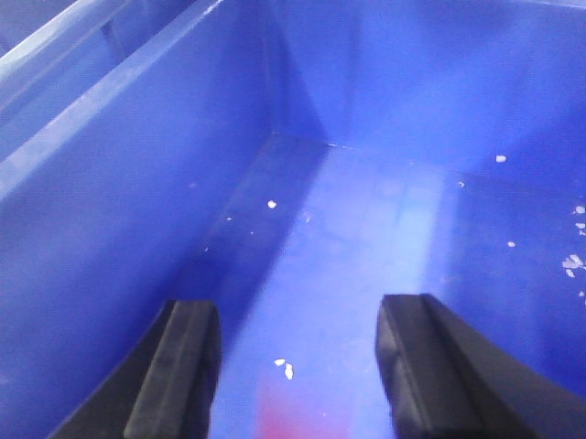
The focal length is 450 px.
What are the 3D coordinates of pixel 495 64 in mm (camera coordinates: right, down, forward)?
(159, -113, 359)

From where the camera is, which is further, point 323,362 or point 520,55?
point 520,55

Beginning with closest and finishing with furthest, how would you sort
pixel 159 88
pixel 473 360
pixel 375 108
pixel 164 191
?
pixel 473 360, pixel 159 88, pixel 164 191, pixel 375 108

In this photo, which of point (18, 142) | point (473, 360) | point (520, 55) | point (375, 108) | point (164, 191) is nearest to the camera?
point (473, 360)

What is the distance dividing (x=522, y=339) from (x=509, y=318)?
0.056ft

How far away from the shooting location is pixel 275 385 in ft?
1.014

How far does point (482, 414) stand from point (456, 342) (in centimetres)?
1.8

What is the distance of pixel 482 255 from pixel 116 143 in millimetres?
293

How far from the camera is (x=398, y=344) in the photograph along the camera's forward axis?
0.092 meters

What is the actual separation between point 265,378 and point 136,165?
0.543 ft

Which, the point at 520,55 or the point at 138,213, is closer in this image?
the point at 138,213

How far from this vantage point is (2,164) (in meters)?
0.209

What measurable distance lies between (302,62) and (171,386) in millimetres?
375

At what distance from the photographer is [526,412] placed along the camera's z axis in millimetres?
65

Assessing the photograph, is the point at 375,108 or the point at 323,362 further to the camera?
the point at 375,108

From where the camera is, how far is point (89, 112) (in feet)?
0.783

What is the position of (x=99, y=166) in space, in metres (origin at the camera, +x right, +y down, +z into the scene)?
(-0.106, -0.022, 0.249)

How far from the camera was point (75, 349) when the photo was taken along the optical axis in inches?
10.79

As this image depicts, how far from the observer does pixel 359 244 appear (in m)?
0.387

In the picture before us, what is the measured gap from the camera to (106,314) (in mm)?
292

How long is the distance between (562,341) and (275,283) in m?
0.213

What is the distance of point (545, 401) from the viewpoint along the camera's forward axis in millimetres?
69

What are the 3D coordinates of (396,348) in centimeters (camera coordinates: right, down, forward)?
(2.1, 2.9, 9.3)
